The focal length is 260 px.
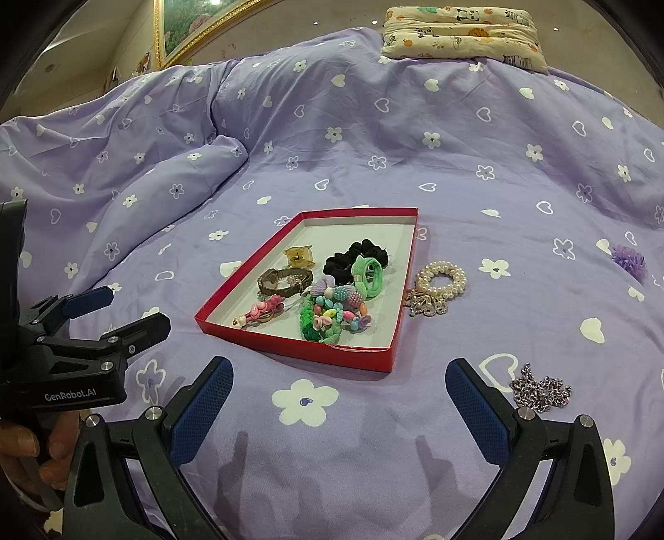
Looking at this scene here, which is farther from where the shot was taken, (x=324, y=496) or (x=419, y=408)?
(x=419, y=408)

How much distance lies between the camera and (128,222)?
469 mm

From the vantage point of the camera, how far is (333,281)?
0.860 ft

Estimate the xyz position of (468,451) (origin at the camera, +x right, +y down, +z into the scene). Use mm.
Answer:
(80, 102, 117)

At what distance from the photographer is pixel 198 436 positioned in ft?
0.232

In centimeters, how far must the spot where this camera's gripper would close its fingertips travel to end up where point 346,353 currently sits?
5.5

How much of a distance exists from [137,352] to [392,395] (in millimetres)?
167

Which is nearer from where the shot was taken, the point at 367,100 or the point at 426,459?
the point at 426,459

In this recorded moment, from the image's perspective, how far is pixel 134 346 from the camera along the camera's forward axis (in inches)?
4.22

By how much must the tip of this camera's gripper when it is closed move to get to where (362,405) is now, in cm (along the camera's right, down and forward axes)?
(1.6, 4.2, 2.5)

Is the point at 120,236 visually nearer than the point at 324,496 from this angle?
No

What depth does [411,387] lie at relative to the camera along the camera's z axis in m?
0.169

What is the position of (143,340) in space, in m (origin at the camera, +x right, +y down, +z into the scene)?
(-0.113, 0.032, 0.114)

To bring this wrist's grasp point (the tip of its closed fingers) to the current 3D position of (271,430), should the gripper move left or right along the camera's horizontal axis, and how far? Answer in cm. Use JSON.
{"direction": "left", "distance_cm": 4.3}

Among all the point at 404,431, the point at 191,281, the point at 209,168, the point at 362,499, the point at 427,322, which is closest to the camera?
the point at 362,499

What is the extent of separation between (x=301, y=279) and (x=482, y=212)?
1.039 ft

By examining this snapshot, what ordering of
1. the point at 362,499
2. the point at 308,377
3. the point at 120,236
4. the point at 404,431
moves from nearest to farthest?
the point at 362,499, the point at 404,431, the point at 308,377, the point at 120,236

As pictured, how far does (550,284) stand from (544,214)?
21.1 centimetres

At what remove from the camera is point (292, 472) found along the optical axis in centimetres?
11.6

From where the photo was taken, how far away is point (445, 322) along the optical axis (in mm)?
220

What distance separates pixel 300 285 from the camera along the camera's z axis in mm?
279

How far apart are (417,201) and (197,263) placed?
15.94 inches

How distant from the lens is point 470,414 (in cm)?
8.0

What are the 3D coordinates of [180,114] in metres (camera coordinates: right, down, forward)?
(-0.584, -0.636, 0.660)

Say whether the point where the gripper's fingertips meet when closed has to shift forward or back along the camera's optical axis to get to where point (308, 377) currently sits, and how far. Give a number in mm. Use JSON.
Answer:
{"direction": "forward", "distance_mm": 52}

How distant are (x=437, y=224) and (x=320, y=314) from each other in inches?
9.70

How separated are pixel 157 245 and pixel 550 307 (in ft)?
2.363
